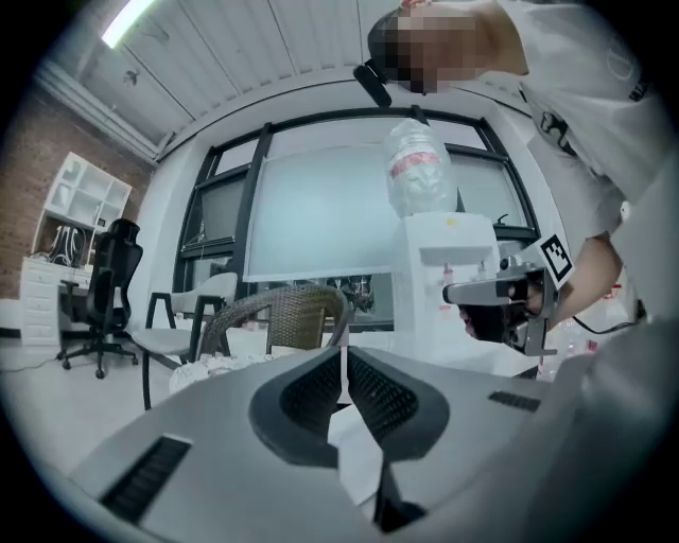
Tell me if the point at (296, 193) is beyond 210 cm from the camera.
No.

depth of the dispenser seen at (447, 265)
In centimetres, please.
36.6 cm.

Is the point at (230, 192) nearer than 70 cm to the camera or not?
No.

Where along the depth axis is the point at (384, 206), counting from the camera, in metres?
1.133 m.

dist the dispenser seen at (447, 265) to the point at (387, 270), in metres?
0.687 m.

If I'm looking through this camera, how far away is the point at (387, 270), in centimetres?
105.2 cm.

